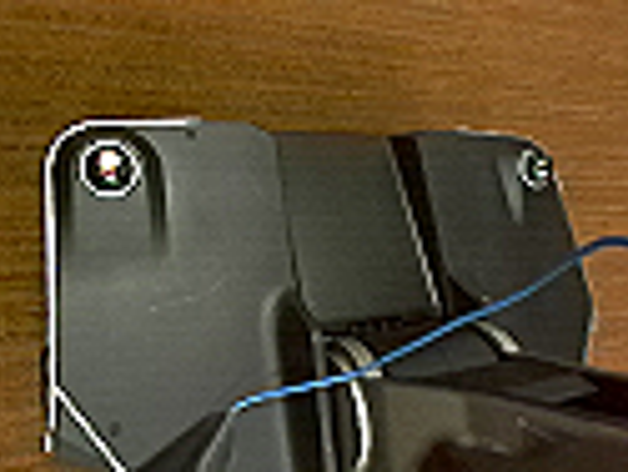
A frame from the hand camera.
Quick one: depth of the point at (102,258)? 41.6 cm
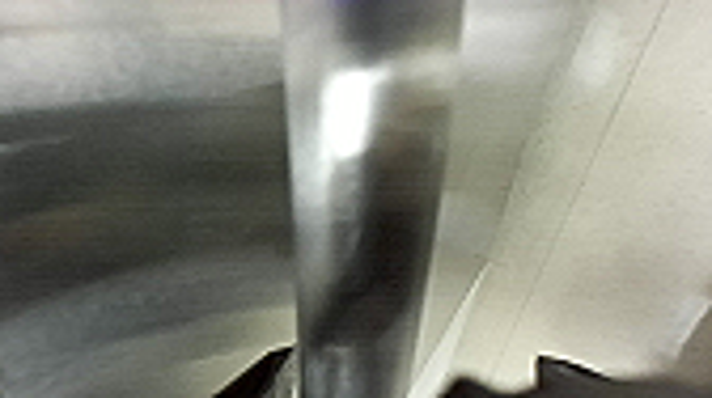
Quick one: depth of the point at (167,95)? 10.1 cm
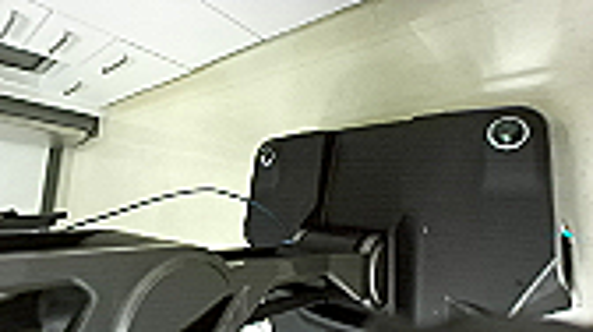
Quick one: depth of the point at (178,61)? 143.5 cm
